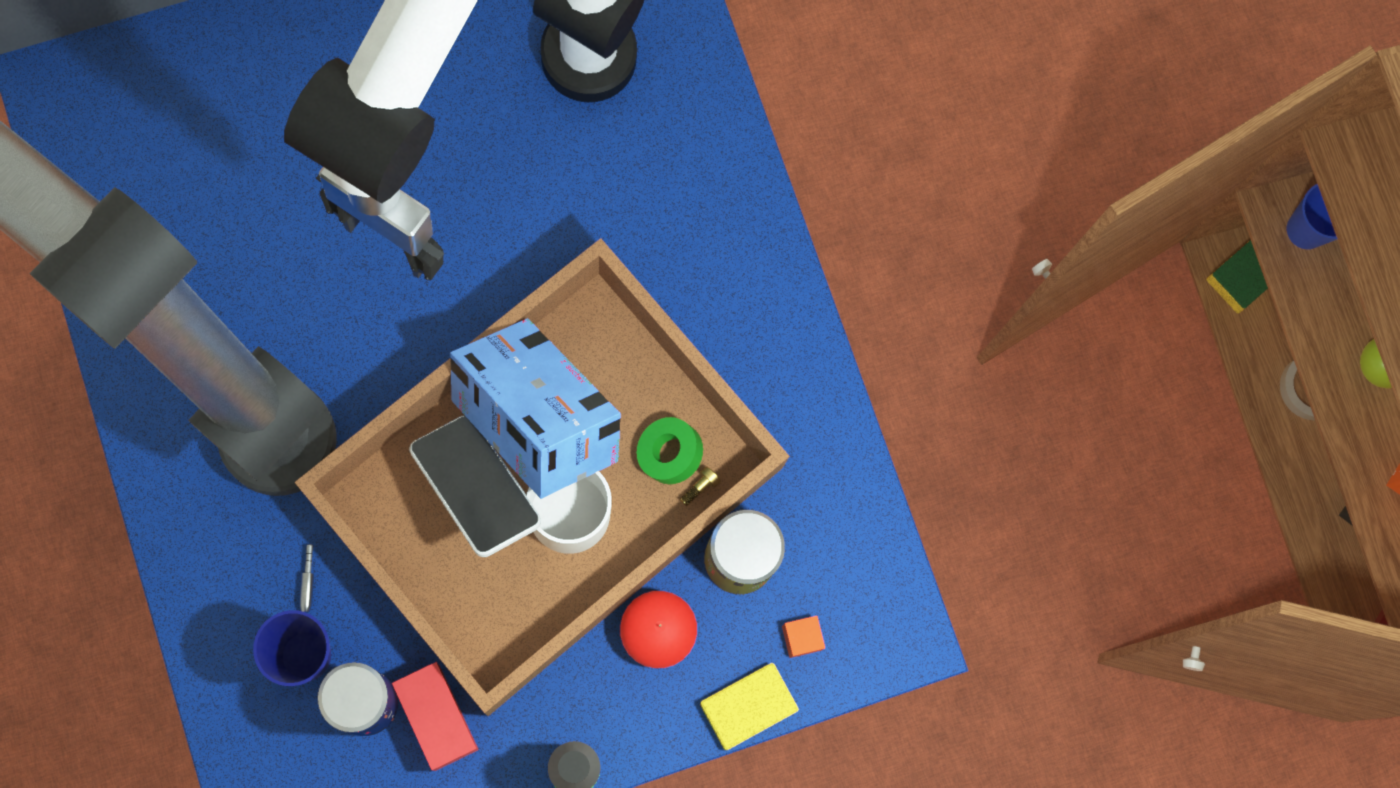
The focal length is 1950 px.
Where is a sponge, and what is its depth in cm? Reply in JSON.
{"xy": [748, 706], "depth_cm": 199.1}
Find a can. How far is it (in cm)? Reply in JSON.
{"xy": [357, 699], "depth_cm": 187.4}
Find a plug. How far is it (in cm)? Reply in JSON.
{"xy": [307, 582], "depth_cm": 200.3}
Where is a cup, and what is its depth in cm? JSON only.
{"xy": [292, 648], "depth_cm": 199.7}
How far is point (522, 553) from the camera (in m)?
2.032
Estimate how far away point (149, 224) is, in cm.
157.5
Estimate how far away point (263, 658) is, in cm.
191.9
